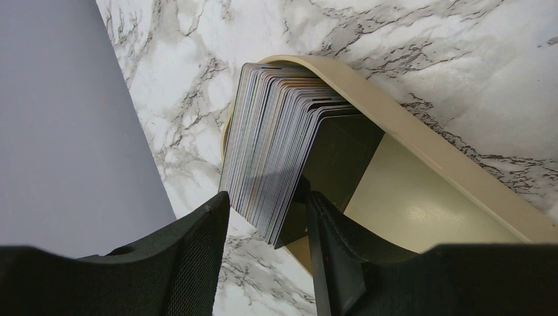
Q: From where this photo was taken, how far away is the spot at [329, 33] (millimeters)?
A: 163
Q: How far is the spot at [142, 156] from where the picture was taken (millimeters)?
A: 368
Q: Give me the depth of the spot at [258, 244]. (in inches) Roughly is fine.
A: 10
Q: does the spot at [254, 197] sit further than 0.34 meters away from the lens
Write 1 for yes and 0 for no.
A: 0
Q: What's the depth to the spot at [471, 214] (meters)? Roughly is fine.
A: 0.14
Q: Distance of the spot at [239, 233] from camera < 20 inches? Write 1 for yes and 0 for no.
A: 1
